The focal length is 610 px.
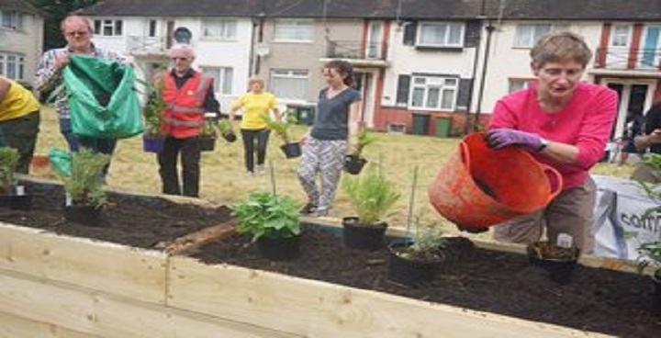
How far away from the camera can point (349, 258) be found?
2205mm

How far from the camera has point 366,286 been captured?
1908 millimetres

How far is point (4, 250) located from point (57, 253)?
0.89 ft

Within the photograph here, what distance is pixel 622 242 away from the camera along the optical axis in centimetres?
441

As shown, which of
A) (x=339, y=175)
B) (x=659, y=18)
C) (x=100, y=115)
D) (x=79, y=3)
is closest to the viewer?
(x=100, y=115)

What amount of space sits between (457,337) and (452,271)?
0.52 metres

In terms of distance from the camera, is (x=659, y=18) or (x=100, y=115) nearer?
(x=100, y=115)

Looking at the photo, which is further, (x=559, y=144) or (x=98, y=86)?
(x=98, y=86)

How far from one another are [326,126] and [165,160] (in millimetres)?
1352

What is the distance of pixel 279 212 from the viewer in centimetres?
215

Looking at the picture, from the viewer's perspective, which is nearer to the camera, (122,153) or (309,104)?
(122,153)

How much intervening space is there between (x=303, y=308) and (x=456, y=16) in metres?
24.9

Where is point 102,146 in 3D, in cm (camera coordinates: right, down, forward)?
(-139, -14, 371)

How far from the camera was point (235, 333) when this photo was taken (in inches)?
73.6

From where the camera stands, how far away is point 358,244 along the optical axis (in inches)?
91.2

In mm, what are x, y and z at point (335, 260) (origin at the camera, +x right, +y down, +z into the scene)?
(18, 326, 2180)

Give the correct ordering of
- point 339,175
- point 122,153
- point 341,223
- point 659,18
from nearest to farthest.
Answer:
1. point 341,223
2. point 339,175
3. point 122,153
4. point 659,18

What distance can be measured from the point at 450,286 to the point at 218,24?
28892 millimetres

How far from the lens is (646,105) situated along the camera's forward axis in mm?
22922

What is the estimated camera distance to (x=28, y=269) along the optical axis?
7.16ft

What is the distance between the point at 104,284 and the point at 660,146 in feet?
12.1

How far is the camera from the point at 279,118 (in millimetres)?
6988

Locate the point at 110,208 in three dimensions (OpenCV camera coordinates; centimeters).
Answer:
(-101, 18, 280)
